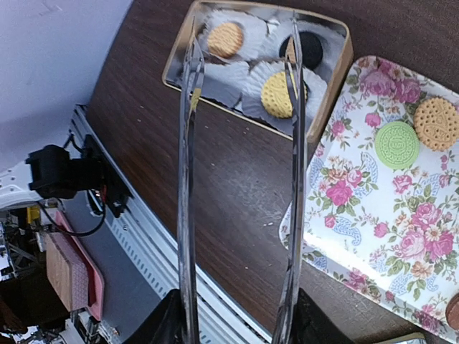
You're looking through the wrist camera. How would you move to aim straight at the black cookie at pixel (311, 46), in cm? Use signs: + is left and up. (-7.7, 11.5)
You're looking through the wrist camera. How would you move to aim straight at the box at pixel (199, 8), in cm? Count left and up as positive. (4.4, 16.7)
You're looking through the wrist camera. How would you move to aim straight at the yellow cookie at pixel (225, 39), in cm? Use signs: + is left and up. (1.2, 12.5)
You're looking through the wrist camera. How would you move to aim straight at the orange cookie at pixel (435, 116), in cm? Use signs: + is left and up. (-18.0, 6.6)
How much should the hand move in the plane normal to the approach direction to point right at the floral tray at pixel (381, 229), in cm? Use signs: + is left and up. (-14.3, -4.7)
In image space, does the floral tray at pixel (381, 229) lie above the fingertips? yes
